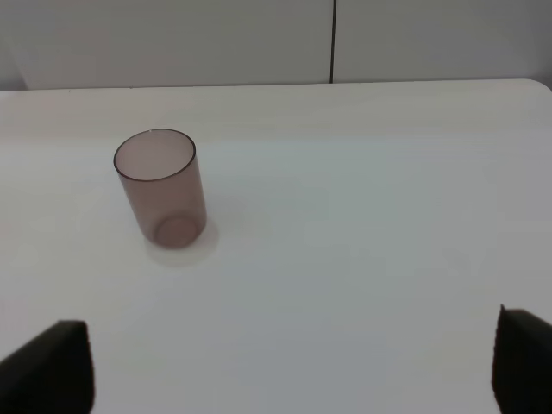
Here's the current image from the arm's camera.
Question: Which is further off, pixel (130, 172) or pixel (272, 160)?
(A) pixel (130, 172)
(B) pixel (272, 160)
Answer: (B)

Question: Which is further off, pixel (458, 319) or pixel (318, 179)?
(A) pixel (458, 319)
(B) pixel (318, 179)
Answer: (B)

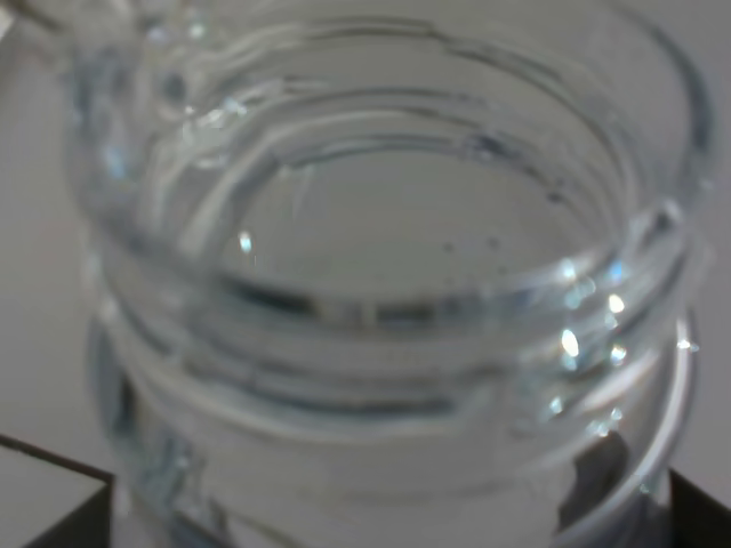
Question: Which is further off, pixel (23, 77) or pixel (58, 425)?
(A) pixel (58, 425)
(B) pixel (23, 77)
Answer: (B)

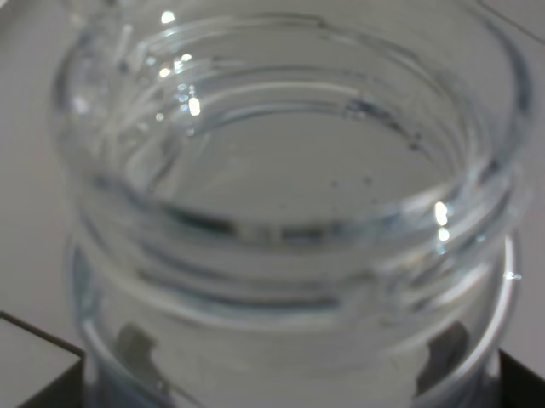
Question: Which is further off, pixel (19, 78) or pixel (15, 308)?
(A) pixel (15, 308)
(B) pixel (19, 78)
Answer: (B)

